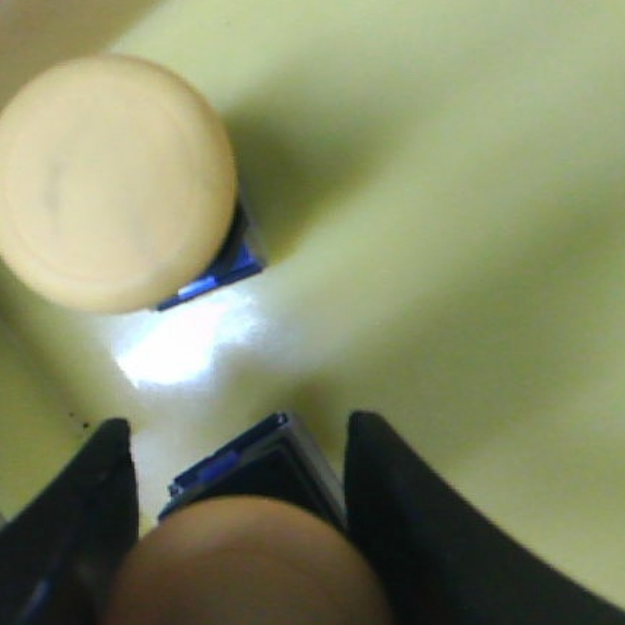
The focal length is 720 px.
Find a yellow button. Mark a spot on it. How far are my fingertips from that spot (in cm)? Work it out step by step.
Where the fingertips would meet: at (256, 473), depth ≈ 11.7 cm
Yellow button: at (111, 170), depth ≈ 10.5 cm
Forward = object depth - fingertip depth = 10.5 - 11.7 = -1.2 cm
Right of the fingertips ≈ -2.1 cm
Down from the fingertips ≈ -4.8 cm
Total distance = √(forward² + right² + down²) = √((-1.2)² + (-2.1)² + (-4.8)²) = 5.4 cm
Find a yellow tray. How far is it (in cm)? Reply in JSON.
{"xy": [470, 124], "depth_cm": 17.2}
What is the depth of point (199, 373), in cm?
18.0
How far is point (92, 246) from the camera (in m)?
0.11
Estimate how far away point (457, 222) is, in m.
0.17
